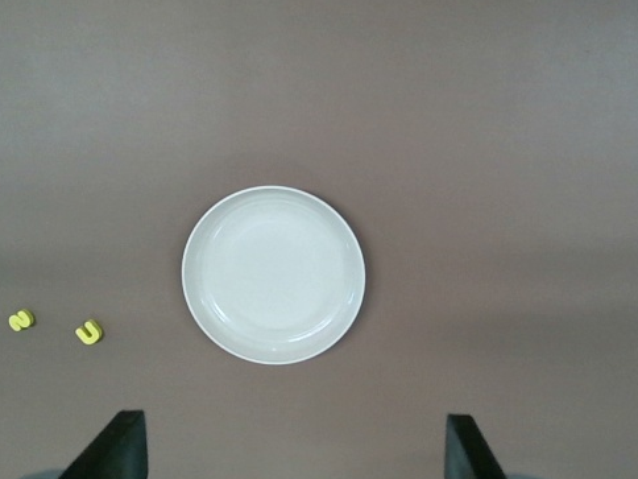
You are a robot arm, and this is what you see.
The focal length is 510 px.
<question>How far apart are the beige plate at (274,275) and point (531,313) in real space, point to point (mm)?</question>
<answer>~293 mm</answer>
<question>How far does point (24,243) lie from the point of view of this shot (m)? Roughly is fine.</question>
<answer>It's roughly 0.59 m from the lens.</answer>
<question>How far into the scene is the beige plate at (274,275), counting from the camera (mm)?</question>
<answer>Its depth is about 574 mm.</answer>
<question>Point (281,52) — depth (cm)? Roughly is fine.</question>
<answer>Roughly 53 cm.</answer>
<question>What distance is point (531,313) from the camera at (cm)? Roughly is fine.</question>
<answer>About 57 cm.</answer>
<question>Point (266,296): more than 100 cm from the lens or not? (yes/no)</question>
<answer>No.</answer>
